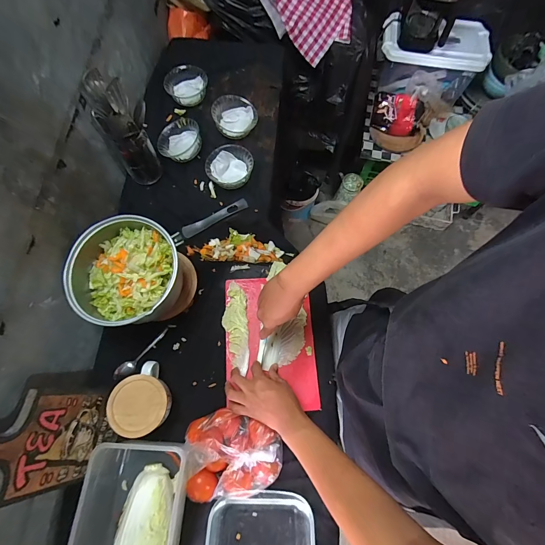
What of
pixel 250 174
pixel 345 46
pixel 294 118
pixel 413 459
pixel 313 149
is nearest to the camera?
pixel 413 459

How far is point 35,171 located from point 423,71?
1.32 meters

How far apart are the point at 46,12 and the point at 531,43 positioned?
152.1 centimetres

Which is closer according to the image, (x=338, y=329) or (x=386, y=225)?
(x=386, y=225)

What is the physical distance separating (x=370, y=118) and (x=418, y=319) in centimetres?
121.4

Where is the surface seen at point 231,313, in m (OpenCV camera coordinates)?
(-0.089, 0.089, 0.645)

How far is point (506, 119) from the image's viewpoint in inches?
9.42

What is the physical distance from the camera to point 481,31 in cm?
116.3

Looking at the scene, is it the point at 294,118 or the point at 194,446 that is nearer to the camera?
the point at 194,446

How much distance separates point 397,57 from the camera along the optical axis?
1.11 metres

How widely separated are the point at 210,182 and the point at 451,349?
0.61 metres

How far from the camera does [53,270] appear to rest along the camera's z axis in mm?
511

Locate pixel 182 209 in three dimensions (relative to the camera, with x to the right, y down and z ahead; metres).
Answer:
(-0.212, -0.148, 0.704)

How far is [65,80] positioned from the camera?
0.51 meters

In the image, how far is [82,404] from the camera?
489mm

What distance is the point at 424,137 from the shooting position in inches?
49.07

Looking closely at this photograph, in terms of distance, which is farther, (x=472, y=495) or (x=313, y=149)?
(x=313, y=149)

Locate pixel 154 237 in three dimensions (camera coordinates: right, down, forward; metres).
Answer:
(-0.222, -0.067, 0.566)

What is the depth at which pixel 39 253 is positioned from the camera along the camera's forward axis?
1.567 ft

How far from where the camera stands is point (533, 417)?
19.5 centimetres

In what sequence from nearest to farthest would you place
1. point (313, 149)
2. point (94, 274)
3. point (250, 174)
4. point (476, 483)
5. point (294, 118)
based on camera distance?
point (476, 483), point (94, 274), point (250, 174), point (294, 118), point (313, 149)

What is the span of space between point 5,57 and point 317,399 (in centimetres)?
72.3

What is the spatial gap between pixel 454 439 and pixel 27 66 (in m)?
0.70
